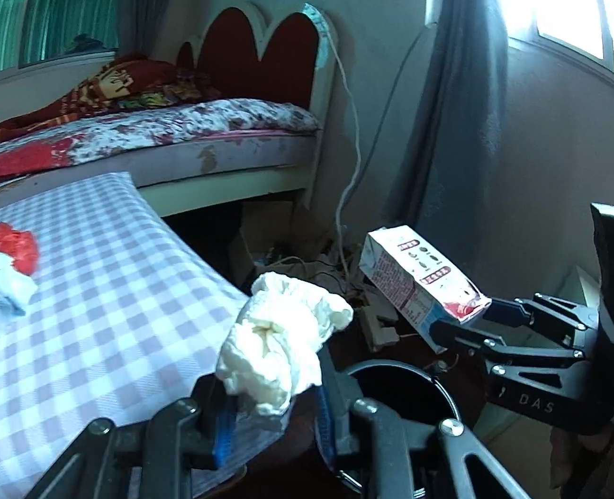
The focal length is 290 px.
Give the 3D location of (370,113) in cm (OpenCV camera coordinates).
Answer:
(21.6, -44.9, 87.5)

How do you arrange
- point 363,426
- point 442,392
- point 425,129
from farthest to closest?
point 425,129 → point 442,392 → point 363,426

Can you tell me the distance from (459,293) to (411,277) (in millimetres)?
38

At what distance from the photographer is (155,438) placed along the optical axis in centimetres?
5.2

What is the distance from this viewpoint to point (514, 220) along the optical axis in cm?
64.1

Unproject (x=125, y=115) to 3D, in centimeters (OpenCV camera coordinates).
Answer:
(-70.9, -56.9, 91.9)

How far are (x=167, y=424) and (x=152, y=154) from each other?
68.4 centimetres

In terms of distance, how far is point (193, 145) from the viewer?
0.666 m

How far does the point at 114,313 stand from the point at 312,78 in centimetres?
100.6

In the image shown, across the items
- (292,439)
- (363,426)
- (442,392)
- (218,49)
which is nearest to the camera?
(363,426)

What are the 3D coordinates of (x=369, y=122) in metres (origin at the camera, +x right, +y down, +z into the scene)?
(0.214, -0.422, 0.883)

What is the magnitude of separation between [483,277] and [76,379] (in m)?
0.901

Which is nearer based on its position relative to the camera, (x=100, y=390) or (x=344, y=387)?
(x=344, y=387)

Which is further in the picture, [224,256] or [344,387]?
[224,256]

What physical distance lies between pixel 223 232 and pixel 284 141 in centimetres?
42.2

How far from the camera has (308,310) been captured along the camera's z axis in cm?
10.1

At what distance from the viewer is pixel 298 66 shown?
0.943 m

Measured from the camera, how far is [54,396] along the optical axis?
0.110 metres

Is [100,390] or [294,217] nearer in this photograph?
[100,390]

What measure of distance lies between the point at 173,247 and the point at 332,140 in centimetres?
85.5

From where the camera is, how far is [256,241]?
104.6cm

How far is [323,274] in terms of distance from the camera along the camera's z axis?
943mm

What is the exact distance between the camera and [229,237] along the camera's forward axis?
1.077 metres
